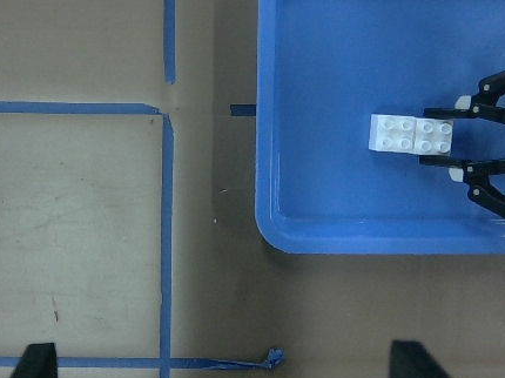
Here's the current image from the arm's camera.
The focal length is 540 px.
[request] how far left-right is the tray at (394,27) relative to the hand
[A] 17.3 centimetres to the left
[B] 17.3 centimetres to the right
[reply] [B]
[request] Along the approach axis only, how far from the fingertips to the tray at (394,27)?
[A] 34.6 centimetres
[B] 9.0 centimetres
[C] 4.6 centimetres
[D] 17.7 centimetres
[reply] [A]
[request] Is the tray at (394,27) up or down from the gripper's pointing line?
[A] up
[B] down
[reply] [A]
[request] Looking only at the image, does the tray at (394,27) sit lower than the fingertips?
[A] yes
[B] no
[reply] [B]
